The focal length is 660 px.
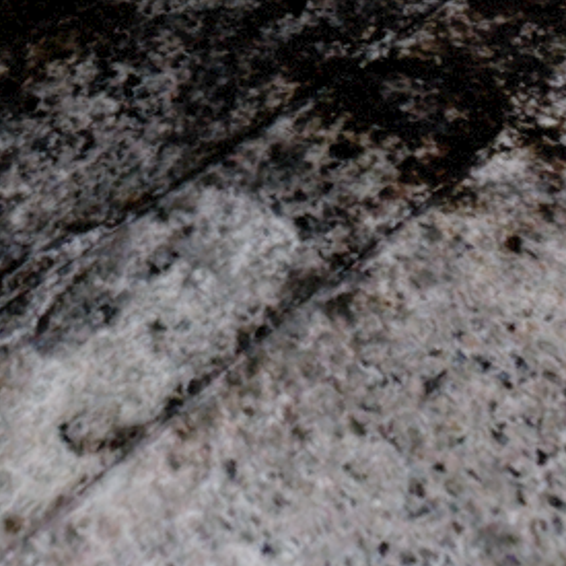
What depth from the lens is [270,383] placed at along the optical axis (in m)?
2.23

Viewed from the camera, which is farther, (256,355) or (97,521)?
(256,355)

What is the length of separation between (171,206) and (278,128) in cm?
59

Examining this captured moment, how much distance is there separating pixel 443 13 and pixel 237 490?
241 centimetres

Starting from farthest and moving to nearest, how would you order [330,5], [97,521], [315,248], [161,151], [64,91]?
[330,5]
[64,91]
[161,151]
[315,248]
[97,521]

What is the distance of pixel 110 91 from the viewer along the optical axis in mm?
2935

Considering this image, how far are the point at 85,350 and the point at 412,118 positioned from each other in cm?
164

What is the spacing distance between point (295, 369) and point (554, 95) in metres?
1.70

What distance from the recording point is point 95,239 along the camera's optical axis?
2.52 m

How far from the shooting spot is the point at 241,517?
2030 mm

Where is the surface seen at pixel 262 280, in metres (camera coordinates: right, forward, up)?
(-0.08, 2.42, 0.02)

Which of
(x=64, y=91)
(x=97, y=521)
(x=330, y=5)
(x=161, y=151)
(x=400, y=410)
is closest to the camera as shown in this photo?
(x=97, y=521)

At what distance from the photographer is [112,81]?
2970 millimetres

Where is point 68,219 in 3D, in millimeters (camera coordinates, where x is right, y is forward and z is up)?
(-858, 2578, 264)

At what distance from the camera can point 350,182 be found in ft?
8.64

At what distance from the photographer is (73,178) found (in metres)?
2.68

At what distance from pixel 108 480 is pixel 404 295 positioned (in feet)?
3.77

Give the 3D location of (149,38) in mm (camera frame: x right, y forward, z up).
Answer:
(-671, 3118, 1226)

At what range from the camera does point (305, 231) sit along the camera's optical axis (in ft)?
8.27

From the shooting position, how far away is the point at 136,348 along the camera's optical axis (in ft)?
7.54

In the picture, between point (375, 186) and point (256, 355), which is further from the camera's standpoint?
point (375, 186)

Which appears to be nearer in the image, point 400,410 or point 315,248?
point 400,410

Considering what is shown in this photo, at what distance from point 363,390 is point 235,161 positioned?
1.08 metres
